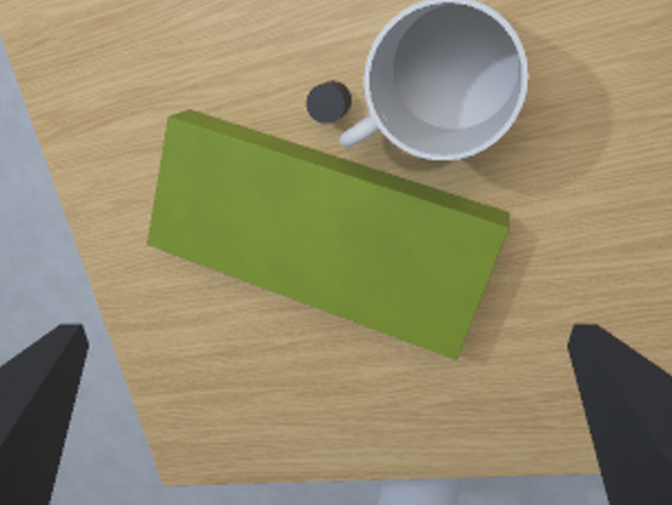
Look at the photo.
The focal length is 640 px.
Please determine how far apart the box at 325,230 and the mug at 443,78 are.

Somewhere around 0.135 meters.

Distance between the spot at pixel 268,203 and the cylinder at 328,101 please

Close to 0.087 meters.

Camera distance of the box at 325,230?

0.471 meters, roughly.

